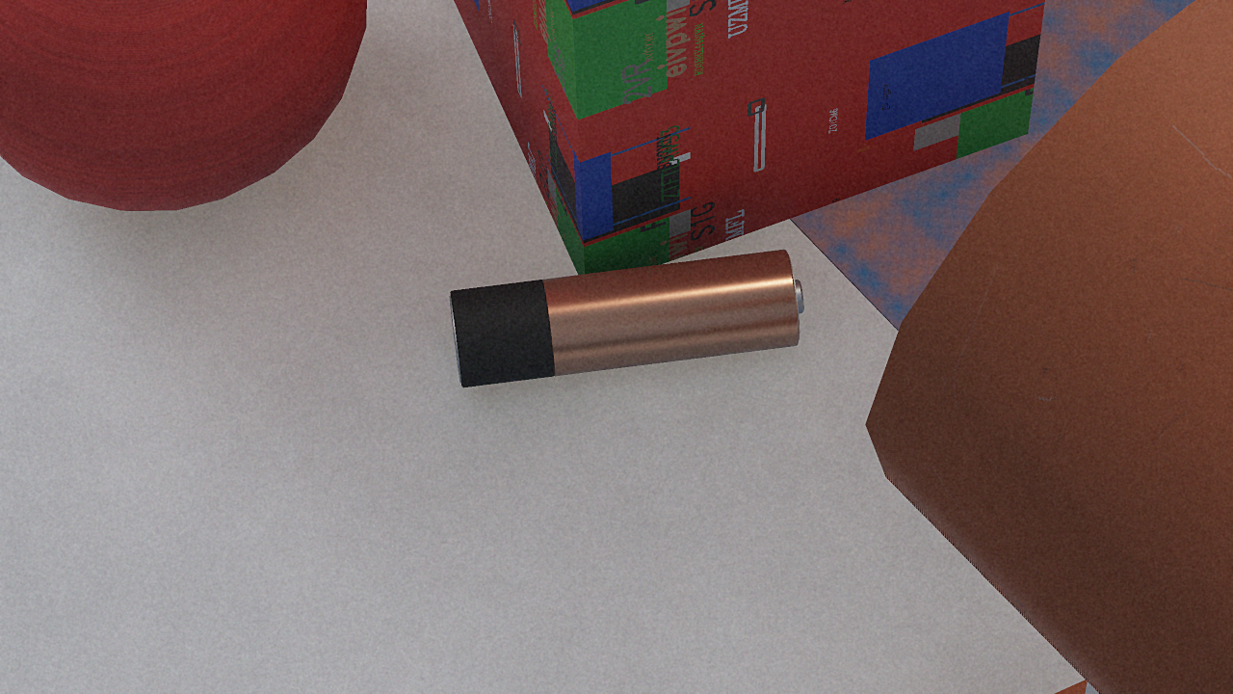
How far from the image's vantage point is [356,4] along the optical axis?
634mm

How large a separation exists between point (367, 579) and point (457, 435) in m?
0.026

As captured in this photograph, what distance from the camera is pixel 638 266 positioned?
64.9 centimetres

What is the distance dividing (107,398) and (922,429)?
0.787 ft

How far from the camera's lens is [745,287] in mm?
634

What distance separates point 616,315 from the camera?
0.633 metres

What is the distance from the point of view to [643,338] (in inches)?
24.97

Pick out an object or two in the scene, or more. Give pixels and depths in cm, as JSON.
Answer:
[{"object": "battery", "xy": [625, 318], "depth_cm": 63.3}]

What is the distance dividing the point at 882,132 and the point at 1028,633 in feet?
0.254

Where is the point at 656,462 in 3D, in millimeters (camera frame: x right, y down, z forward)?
(6, 17, 637)

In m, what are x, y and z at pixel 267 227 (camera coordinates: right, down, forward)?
(-0.052, -0.018, 0.657)

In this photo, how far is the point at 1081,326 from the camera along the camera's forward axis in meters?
0.410

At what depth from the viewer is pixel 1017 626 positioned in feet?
2.047

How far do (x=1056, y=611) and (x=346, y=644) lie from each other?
216 mm

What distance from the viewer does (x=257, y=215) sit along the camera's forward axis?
0.658 metres

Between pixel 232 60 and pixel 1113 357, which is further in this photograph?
pixel 232 60

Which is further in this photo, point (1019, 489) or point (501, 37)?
point (501, 37)
